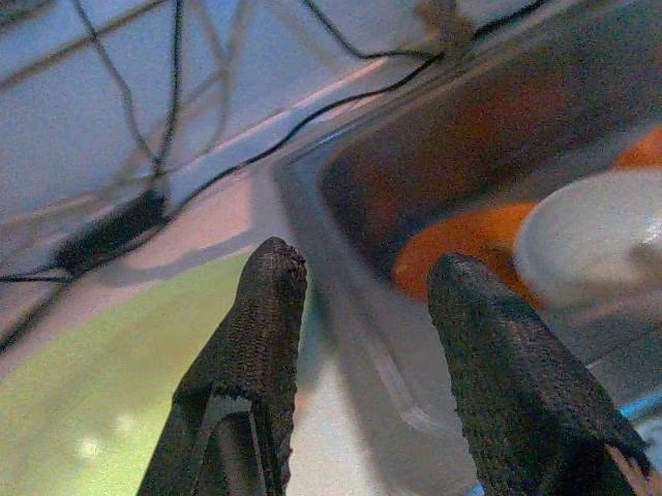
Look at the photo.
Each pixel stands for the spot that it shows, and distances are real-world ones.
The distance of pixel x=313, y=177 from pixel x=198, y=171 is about 7.1 in.
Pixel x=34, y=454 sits 9.4 in from the camera.
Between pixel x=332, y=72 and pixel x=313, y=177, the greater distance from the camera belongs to pixel x=332, y=72.
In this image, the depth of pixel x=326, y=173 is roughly 16.1 in.
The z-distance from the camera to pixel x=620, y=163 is 17.8 in.
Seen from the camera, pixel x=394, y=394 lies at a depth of 6.7 in.
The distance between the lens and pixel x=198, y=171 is 19.9 in.
